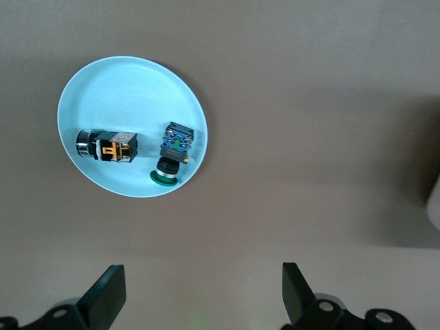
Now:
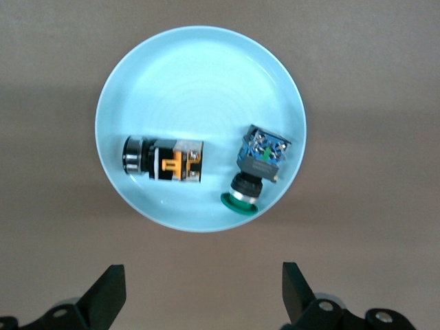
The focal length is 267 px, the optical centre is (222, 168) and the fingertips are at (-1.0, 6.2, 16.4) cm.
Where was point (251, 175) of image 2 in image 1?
[168, 158]
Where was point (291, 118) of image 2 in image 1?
[199, 118]
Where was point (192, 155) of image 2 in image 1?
[124, 144]
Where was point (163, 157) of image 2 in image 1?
[103, 146]
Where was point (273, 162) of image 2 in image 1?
[182, 149]
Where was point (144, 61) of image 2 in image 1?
[88, 78]
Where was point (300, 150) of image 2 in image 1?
[205, 141]
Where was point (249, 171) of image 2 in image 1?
[165, 156]
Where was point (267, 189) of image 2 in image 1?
[185, 167]
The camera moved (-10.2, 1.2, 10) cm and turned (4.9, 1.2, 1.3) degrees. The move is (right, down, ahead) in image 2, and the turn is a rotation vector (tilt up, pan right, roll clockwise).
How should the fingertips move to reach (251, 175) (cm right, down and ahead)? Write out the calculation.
Same point in image 1: (168, 158)
Lens distortion: small
Corrected for the turn = (168, 158) rotated by (-4.9, -1.2, -1.3) degrees = (162, 182)
Parallax in x = 162 - 251 = -89 px
Pixels from centre = 162 - 222 = -60 px
Depth = (focal length * move right - pixels from centre * move ahead) / parallax = (267 * (-10.2) - (-60) * 10) / (-89) = (-2723.4 - (-600)) / (-89) = -2123.4 / (-89) = 23.9 cm
Right of the camera = (x - centre x) * depth / focal length = (251 - 222) * 23.9 / 267 = 2.6 cm
Down from the camera = (y - centre y) * depth / focal length = (175 - 168) * 23.9 / 267 = 0.6 cm
Offset = (right, down, depth) - fingertips = (2.6, 0.6, 23.9) - (-1.0, 6.2, 16.4) = (3.6, -5.6, 7.5) cm
Would the fingertips close on that exact spot? no
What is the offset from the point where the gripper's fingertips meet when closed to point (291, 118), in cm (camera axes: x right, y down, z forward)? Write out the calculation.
Same point in image 1: (199, 118)
Lens distortion: small
Corrected for the turn = (199, 118) rotated by (-4.9, -1.2, -1.3) degrees = (193, 142)
Parallax in x = 193 - 291 = -98 px
Pixels from centre = 193 - 222 = -29 px
Depth = (focal length * move right - pixels from centre * move ahead) / parallax = (267 * (-10.2) - (-29) * 10) / (-98) = (-2723.4 - (-290)) / (-98) = -2433.4 / (-98) = 24.8 cm
Right of the camera = (x - centre x) * depth / focal length = (291 - 222) * 24.8 / 267 = 6.4 cm
Down from the camera = (y - centre y) * depth / focal length = (118 - 168) * 24.8 / 267 = -4.6 cm
Offset = (right, down, depth) - fingertips = (6.4, -4.6, 24.8) - (-1.0, 6.2, 16.4) = (7.4, -10.8, 8.4) cm
Would the fingertips close on that exact spot? no
